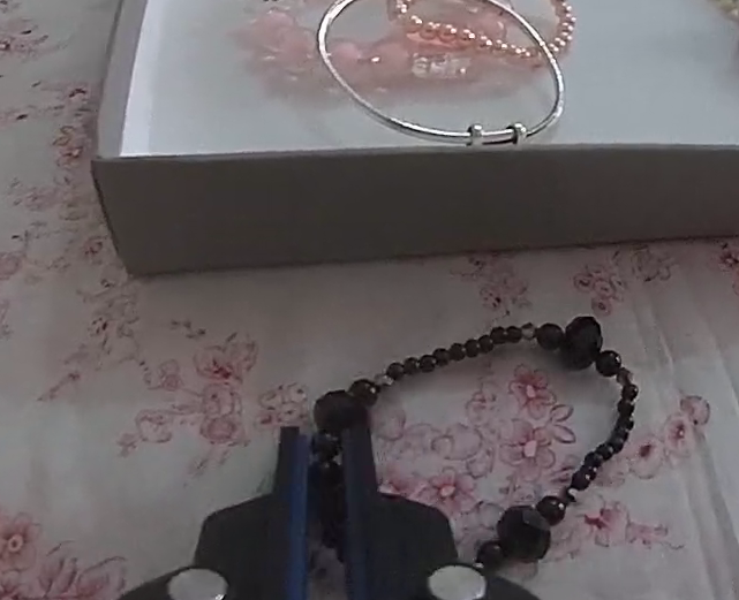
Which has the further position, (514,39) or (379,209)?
(514,39)

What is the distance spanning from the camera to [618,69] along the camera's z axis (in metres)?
0.212

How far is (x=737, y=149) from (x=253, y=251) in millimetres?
109

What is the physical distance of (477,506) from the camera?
125 mm

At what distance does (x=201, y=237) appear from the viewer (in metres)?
0.143

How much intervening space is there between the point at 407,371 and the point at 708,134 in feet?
0.422

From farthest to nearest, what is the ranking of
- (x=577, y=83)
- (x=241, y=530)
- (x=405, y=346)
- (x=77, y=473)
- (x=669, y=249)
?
(x=577, y=83), (x=669, y=249), (x=405, y=346), (x=77, y=473), (x=241, y=530)

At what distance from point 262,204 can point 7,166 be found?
8.5cm

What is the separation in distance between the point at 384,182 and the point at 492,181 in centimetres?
2.2

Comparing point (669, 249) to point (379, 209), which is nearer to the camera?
point (379, 209)

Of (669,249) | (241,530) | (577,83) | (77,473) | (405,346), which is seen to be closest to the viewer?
(241,530)

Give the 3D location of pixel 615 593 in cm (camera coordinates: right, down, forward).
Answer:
(4.5, 5.3, 11.6)

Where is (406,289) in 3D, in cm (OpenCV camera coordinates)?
(0.8, -0.2, 15.4)

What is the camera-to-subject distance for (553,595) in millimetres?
115

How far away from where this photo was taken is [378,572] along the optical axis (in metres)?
0.078

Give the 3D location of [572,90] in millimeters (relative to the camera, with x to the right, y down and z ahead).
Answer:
(62, -63, 202)

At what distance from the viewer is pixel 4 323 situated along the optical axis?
0.465ft

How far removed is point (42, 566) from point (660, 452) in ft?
0.396

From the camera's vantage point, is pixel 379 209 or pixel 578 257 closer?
pixel 379 209

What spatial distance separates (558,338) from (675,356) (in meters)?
0.029

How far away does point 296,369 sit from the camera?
5.54 inches

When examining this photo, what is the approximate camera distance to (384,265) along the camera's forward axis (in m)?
0.158

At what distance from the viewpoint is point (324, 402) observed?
13.4 centimetres
